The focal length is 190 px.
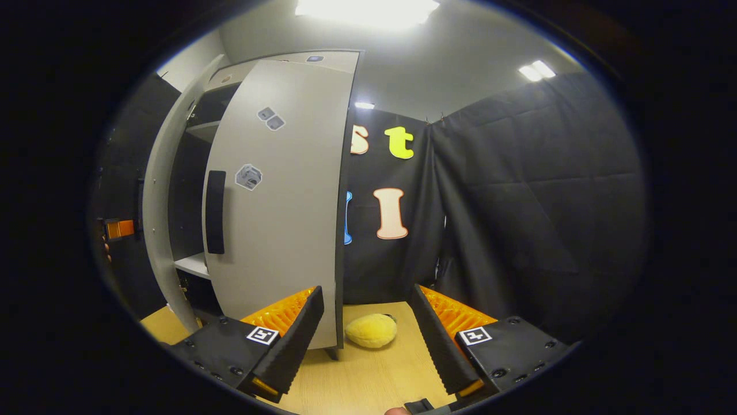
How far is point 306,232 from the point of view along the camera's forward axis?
0.321m

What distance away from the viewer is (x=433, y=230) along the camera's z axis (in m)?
1.039

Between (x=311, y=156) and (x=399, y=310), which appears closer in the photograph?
(x=311, y=156)

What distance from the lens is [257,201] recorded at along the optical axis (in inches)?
10.81

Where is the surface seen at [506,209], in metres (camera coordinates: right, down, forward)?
(0.573, -0.011, 0.621)

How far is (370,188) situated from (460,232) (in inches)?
21.50

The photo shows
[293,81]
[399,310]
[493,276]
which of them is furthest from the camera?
[399,310]

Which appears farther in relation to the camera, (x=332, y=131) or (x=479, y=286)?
(x=479, y=286)

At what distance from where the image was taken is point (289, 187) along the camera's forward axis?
0.999 feet

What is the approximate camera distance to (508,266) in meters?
0.575

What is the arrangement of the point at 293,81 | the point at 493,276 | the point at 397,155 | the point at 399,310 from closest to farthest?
1. the point at 293,81
2. the point at 493,276
3. the point at 399,310
4. the point at 397,155

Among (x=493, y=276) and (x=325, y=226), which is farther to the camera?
(x=493, y=276)

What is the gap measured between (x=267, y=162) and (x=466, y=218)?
0.907 m

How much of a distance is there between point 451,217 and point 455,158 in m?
0.385

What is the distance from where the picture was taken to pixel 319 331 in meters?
0.339

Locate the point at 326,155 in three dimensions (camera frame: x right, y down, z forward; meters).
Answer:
(-0.083, -0.120, 0.329)

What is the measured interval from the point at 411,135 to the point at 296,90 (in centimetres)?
97.9

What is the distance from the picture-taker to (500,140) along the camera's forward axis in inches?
24.87

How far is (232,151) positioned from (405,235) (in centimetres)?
91.1

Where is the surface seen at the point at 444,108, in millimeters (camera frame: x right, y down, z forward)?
(557, -875, 1096)

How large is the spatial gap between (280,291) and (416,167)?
1.033 m

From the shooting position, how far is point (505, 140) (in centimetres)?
60.4

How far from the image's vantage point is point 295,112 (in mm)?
291
